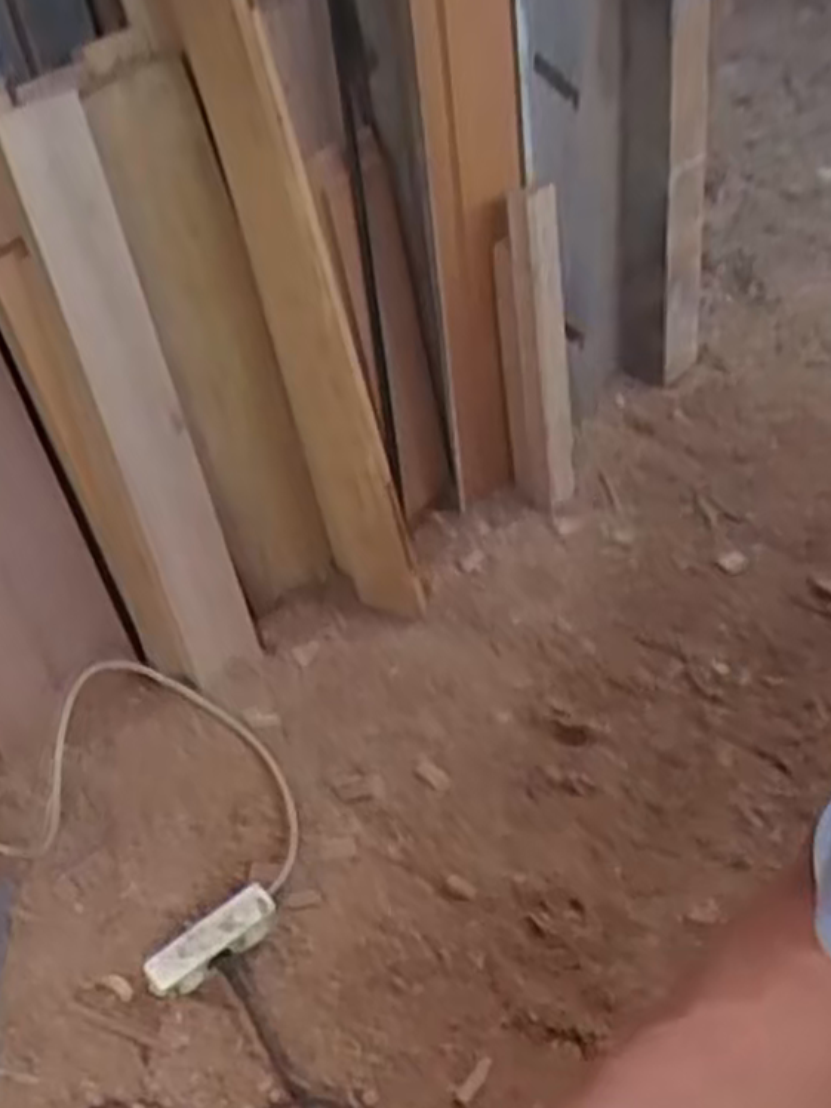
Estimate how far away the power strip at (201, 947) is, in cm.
128.6
